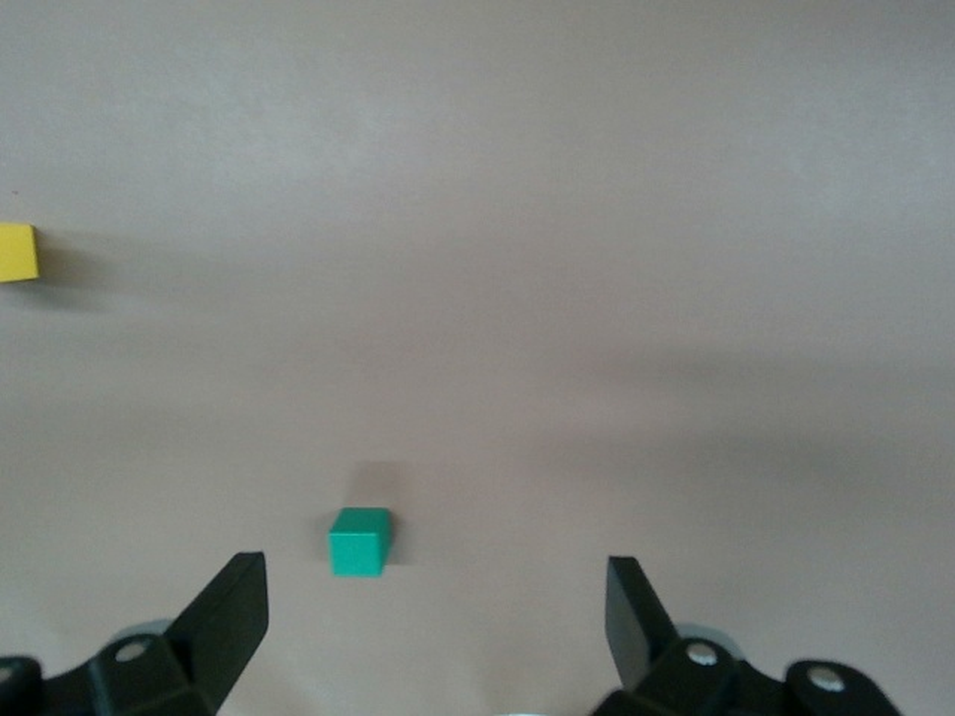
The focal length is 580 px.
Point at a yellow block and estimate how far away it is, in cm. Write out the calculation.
Location: (17, 251)
Endpoints: (20, 223), (20, 281)
Size in the image = 281 - 223 = 58 px
Actual size ≈ 5.4 cm
Distance = focal length × actual size / size in the image = 580 × 5.4 / 58 = 54.0 cm
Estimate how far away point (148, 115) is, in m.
0.513
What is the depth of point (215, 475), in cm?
59.8
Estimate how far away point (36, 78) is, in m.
0.510
